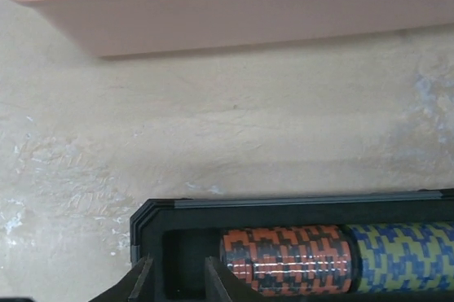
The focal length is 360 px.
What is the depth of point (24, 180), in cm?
26.4
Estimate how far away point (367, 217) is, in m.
0.20
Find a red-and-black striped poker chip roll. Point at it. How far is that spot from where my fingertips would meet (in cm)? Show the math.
Where the fingertips would meet: at (180, 261), depth ≈ 14.6 cm
Red-and-black striped poker chip roll: at (288, 260), depth ≈ 18.9 cm
Ahead = object depth − fingertip depth = 18.9 − 14.6 = 4.3 cm
Right of the fingertips ≈ 5.7 cm
Down from the fingertips ≈ 1.0 cm
Total distance = √(ahead² + right² + down²) = √(4.3² + 5.7² + 1.0²) = 7.2 cm
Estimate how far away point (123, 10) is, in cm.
18.6
